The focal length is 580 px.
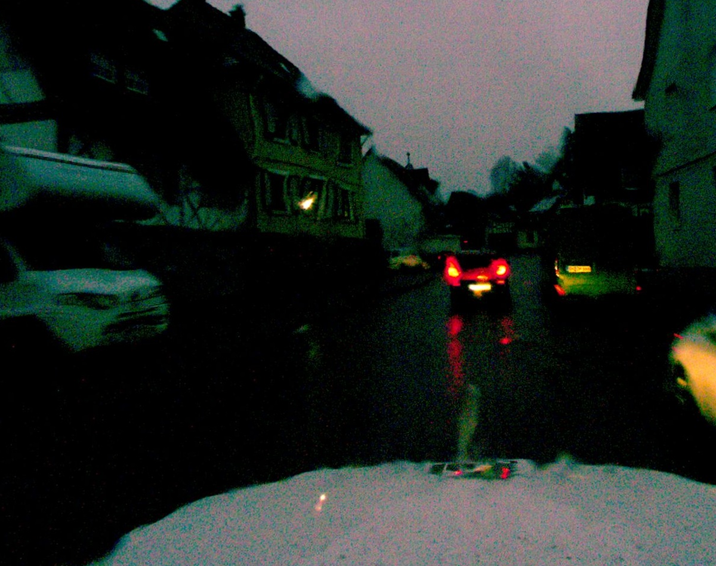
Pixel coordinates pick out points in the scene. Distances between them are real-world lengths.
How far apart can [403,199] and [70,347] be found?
133ft

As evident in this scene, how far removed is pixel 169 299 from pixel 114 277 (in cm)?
81

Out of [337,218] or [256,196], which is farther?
[337,218]

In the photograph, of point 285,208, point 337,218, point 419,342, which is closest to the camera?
point 419,342

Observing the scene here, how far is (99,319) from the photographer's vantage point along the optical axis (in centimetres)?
797

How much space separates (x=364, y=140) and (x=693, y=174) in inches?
745

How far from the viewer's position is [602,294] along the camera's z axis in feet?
39.6

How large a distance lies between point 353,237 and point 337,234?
6.04 ft

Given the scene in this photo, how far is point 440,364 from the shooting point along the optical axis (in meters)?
7.65

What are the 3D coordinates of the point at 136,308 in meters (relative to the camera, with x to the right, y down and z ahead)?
(-2.88, 0.32, 8.55)

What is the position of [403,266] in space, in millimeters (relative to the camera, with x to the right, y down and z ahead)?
(2805, -957, 34127)

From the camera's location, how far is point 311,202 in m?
25.7

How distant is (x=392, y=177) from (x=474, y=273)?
33.7 m

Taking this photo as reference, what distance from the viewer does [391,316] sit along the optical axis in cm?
1310

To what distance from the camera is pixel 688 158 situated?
13.6 meters

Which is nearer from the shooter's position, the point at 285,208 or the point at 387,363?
the point at 387,363

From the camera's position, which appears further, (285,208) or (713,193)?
(285,208)

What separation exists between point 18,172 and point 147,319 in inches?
93.3

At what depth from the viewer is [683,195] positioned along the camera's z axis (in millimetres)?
14265

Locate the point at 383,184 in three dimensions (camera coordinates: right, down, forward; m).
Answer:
(2.30, -7.95, 47.41)

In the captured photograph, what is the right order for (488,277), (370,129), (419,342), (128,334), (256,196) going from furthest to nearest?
(370,129) → (256,196) → (488,277) → (419,342) → (128,334)

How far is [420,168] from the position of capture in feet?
161

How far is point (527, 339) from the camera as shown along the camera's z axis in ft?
30.4
